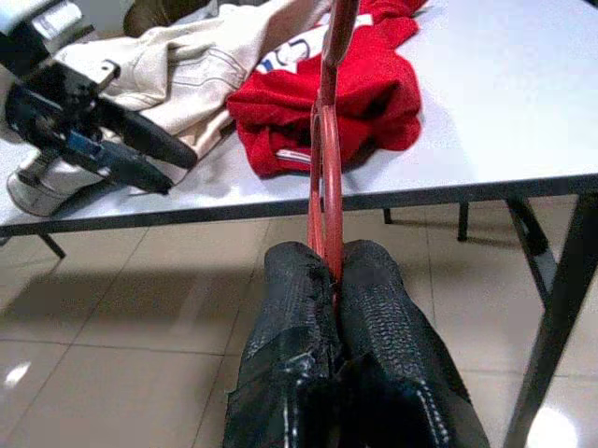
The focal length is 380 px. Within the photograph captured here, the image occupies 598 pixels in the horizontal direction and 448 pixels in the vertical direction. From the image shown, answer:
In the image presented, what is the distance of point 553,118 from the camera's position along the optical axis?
0.300 metres

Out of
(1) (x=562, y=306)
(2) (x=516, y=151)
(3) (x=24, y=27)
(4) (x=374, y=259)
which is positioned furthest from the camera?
(1) (x=562, y=306)

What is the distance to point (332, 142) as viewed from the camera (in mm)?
93

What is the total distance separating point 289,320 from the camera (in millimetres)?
63

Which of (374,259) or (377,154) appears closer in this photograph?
(374,259)

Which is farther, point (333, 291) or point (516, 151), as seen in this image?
point (516, 151)

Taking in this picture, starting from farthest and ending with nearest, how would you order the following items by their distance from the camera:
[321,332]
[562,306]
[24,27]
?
1. [562,306]
2. [24,27]
3. [321,332]

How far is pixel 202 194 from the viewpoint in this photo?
34.1 cm

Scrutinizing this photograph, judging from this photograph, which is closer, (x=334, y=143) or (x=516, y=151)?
(x=334, y=143)

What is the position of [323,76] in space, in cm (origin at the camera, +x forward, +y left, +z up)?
(9.3, -0.7, 3.6)

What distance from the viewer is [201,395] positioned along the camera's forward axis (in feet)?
3.194

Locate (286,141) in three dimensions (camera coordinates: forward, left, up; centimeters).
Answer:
(33.6, 0.8, 7.2)

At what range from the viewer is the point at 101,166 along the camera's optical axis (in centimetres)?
25.9

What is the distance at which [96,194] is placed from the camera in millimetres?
389

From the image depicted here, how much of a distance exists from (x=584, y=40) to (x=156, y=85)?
464 mm

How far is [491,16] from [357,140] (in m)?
0.354

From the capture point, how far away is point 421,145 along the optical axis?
0.314 m

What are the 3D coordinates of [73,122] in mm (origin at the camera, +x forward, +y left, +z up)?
(262, 154, 69)

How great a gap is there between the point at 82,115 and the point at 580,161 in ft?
1.150

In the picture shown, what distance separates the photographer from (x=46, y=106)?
0.250m

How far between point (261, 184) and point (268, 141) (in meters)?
0.038

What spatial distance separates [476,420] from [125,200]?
1.209 feet

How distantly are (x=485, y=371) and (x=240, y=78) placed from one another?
2.674ft
